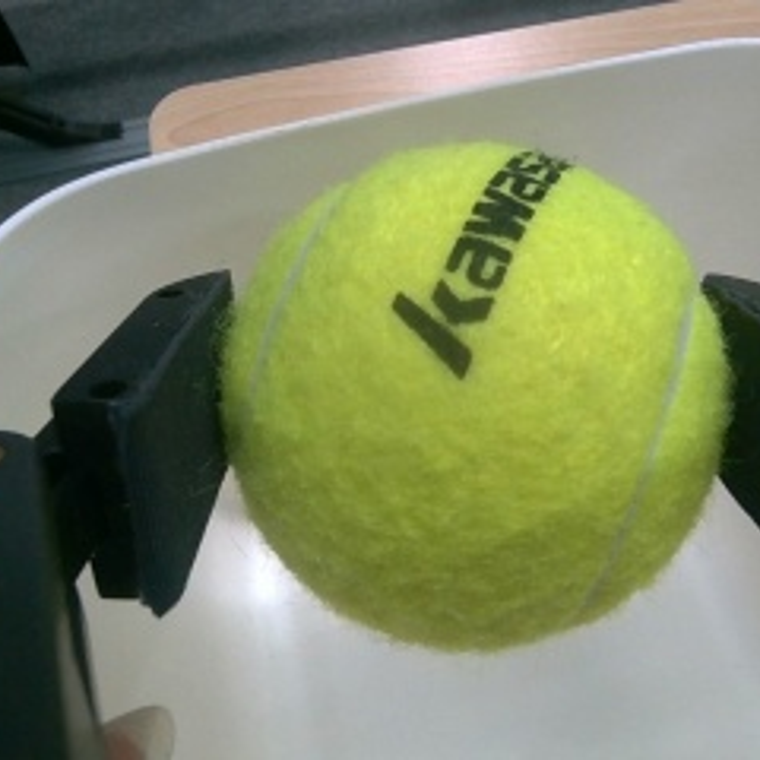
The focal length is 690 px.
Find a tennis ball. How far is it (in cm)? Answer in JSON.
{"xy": [473, 372], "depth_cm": 7.5}
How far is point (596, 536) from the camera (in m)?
0.080
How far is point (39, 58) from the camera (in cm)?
133.3
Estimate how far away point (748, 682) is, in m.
0.210
